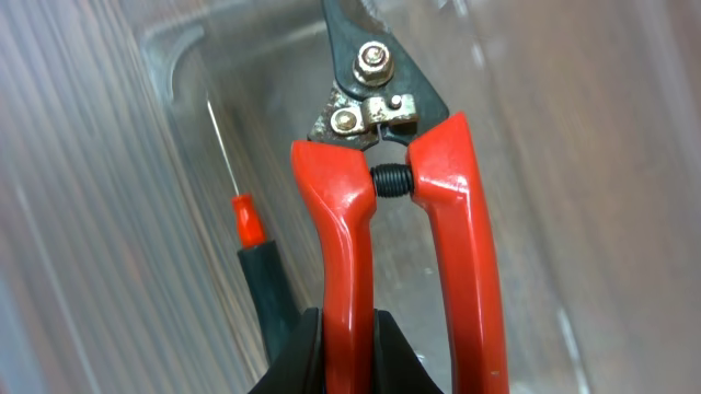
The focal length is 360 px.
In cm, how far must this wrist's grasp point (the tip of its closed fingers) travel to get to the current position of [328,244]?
2.8

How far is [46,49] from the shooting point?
0.569ft

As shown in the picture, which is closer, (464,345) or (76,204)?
(464,345)

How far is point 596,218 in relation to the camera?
18.6 cm

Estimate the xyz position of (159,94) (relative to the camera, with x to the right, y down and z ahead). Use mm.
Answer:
(-94, -50, 176)

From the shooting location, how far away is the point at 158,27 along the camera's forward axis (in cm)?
17.5

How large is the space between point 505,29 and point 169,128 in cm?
17.8

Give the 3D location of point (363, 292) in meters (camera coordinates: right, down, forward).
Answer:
(0.004, 0.022, 0.079)

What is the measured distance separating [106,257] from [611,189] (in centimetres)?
26.3

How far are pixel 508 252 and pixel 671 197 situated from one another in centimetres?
9.3

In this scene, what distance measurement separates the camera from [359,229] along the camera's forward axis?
0.080m

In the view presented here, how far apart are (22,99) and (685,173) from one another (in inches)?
13.47

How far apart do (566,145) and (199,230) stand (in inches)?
7.64

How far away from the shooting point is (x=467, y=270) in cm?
7.8

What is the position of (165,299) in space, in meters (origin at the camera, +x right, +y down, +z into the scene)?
(-0.091, 0.052, 0.178)

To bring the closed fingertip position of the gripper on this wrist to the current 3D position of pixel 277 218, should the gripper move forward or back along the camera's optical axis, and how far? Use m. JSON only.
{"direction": "forward", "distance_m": 0.085}

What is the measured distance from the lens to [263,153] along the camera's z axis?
7.03 inches

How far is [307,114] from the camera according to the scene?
7.04 inches

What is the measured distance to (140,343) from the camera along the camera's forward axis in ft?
0.584

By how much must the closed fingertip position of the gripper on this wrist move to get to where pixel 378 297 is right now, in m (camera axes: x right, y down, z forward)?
(0.016, 0.017, 0.088)

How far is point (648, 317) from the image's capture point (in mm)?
189

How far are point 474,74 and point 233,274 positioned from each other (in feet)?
0.523

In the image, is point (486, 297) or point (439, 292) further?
point (439, 292)

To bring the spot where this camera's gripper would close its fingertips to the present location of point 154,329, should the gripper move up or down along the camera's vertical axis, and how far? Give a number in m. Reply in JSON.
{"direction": "down", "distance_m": 0.033}
